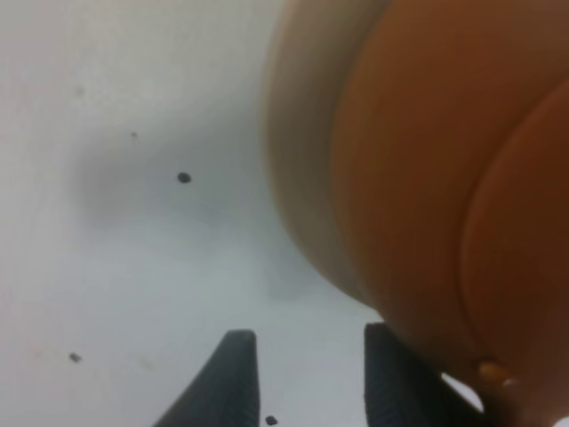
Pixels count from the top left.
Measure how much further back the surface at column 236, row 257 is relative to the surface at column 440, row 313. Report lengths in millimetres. 61 millimeters
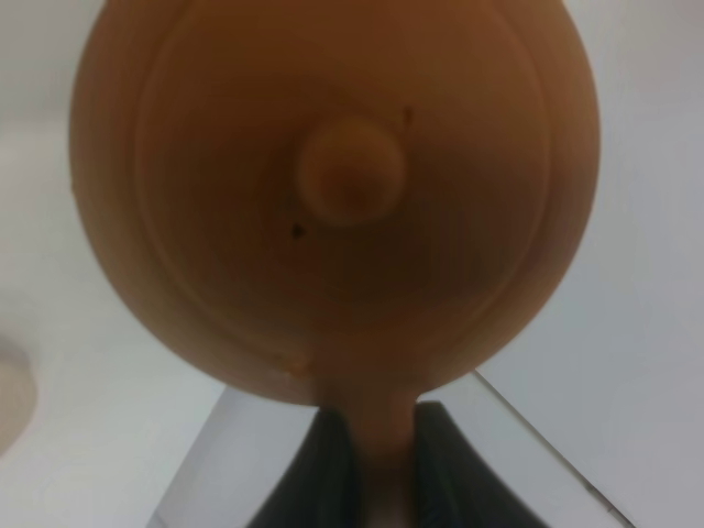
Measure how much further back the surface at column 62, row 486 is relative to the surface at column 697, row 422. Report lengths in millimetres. 55 millimeters
